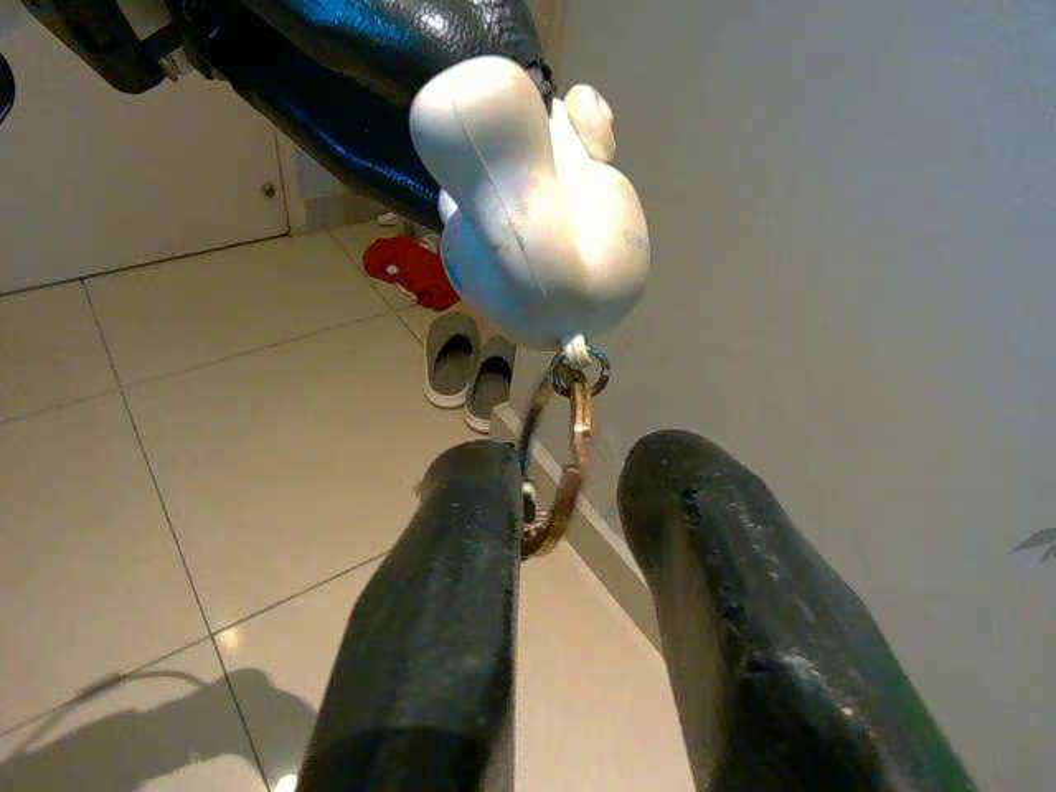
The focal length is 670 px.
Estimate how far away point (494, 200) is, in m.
0.09
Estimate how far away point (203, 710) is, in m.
0.84
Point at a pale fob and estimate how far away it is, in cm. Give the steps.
Location: (545, 246)
Edges: (498, 59), (569, 340)
Apparent size = √((569 - 498)² + (340 - 59)²) = 290 px
Physical size ≈ 4.0 cm
Distance from the camera = focal length · physical size / apparent size = 670 · 4.0 / 290 = 9.2 cm
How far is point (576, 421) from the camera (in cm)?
10.3
